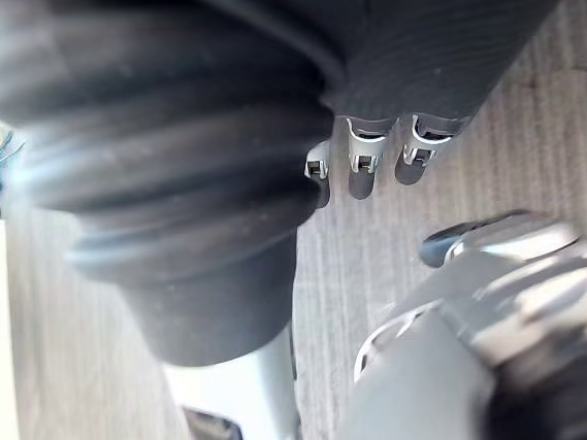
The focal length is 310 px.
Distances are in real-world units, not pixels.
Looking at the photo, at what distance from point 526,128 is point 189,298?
58.6cm

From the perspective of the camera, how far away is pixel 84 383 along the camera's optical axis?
3.688 feet

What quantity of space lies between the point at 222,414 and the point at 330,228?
58.0cm

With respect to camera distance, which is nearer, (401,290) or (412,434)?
(412,434)

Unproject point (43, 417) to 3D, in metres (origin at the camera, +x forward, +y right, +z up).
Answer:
(1.309, -1.071, -0.850)

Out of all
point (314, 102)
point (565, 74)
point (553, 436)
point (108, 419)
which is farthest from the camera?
point (108, 419)

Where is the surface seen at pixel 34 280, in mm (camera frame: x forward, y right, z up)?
(1212, -1003, -237)

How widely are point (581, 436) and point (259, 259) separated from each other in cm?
13.3

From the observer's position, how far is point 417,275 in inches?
22.20

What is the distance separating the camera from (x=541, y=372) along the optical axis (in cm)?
11.9

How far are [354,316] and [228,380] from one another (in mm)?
598

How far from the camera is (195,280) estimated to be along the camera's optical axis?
0.056m

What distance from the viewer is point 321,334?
26.11 inches

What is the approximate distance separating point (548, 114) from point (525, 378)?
1.651ft

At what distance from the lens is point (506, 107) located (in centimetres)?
49.0

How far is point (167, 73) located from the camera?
4.5cm

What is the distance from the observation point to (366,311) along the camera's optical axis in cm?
61.2

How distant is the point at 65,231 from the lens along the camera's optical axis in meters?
1.070

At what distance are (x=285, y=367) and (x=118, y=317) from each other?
1106mm

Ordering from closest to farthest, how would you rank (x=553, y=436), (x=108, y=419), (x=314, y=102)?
(x=314, y=102), (x=553, y=436), (x=108, y=419)

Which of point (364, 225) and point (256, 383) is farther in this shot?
point (364, 225)

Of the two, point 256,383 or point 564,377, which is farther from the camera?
point 564,377

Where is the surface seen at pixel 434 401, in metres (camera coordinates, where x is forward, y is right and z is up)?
(0.120, 0.056, -0.072)
